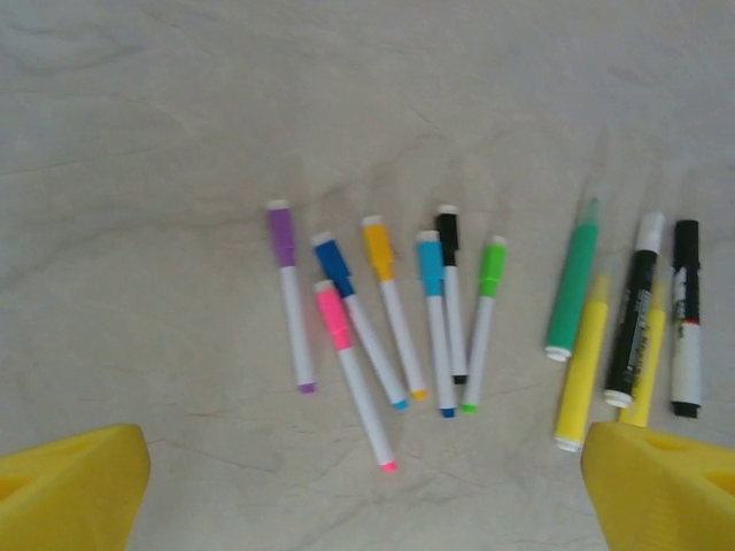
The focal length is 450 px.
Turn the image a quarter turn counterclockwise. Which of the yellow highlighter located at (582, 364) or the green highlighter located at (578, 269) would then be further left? The green highlighter.
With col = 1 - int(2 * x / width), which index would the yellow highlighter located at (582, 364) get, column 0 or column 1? Column 0.
